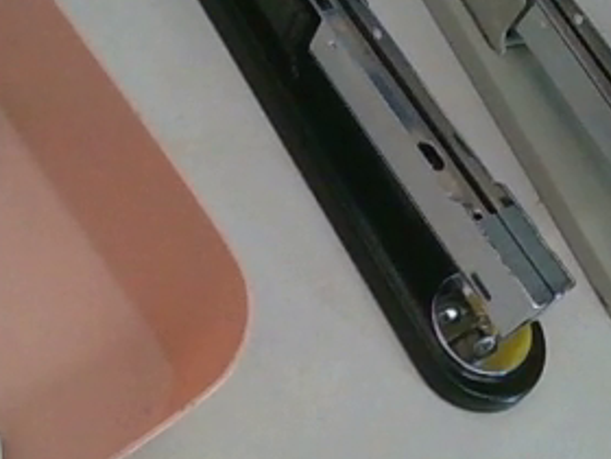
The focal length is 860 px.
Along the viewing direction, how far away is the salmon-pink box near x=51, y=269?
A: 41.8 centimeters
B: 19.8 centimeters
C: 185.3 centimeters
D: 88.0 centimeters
B: 19.8 centimeters
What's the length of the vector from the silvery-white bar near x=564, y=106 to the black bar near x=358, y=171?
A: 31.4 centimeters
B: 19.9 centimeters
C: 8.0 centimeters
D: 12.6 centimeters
C: 8.0 centimeters
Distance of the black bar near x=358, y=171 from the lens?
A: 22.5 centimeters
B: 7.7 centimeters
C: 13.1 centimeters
A: 22.5 centimeters
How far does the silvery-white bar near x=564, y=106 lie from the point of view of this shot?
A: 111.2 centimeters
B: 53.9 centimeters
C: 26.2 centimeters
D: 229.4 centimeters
C: 26.2 centimeters
